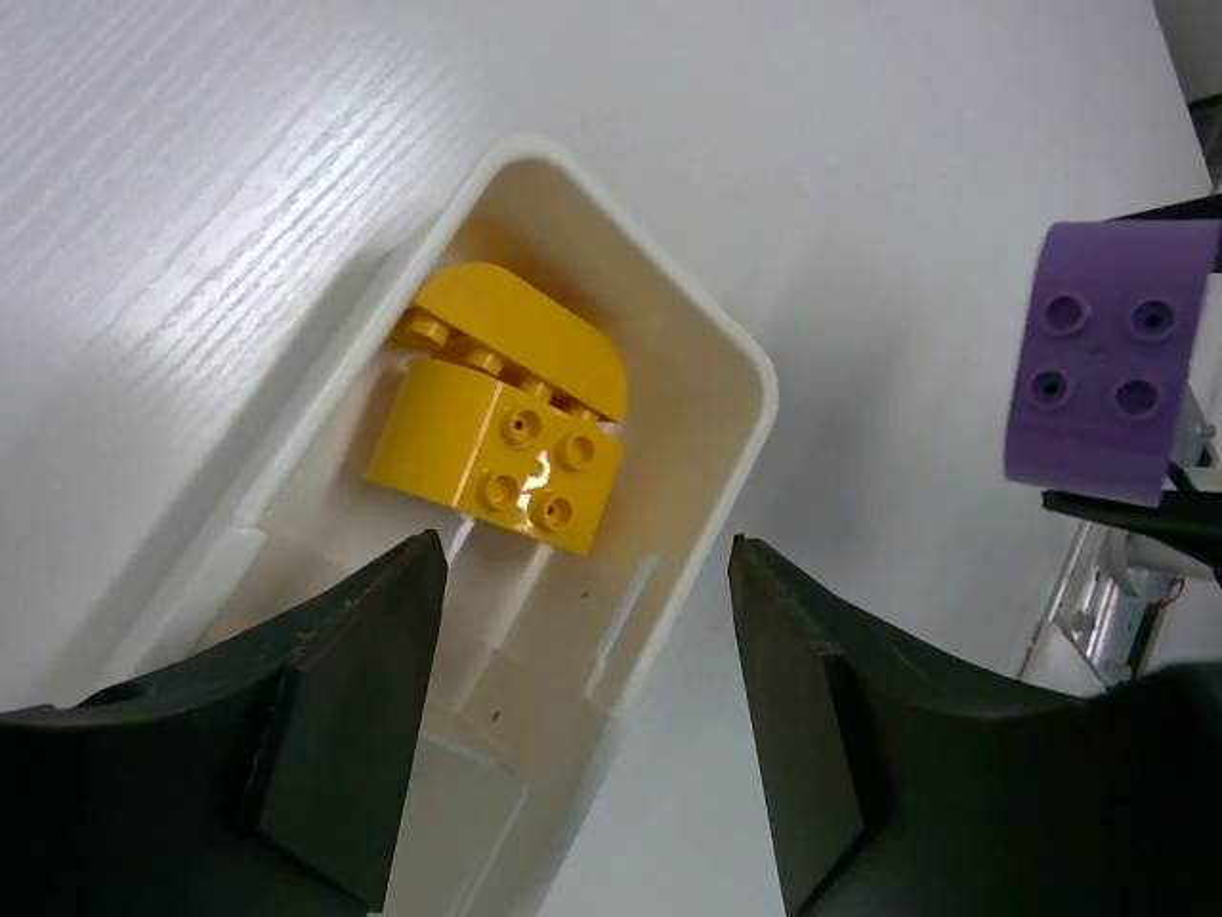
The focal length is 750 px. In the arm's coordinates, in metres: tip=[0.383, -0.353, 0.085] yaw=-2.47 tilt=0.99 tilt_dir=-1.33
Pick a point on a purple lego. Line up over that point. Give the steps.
Purple lego: pixel (1117, 295)
Spot straight below the gripper: (512, 537)
Gap right in the image ≈ 0.097 m
Gap up in the image ≈ 0.052 m
Image right, in the arm's axes = (cos(yaw), sin(yaw)) = (cos(-2.47), sin(-2.47)) = (-0.783, -0.622)
Image up, in the arm's axes = (-sin(yaw), cos(yaw)) = (0.622, -0.783)
Move = gap right × image right + gap up × image up = 0.097 × (-0.783, -0.622) + 0.052 × (0.622, -0.783) = (-0.044, -0.101) m
Goal = tip + move = (0.383, -0.353) + (-0.044, -0.101) = (0.339, -0.454) m
Length of the move = √((-0.044)² + (-0.101)²) = 0.110 m
Already lined up (within 0.02 m)? 0.110 ≥ 0.02, so no
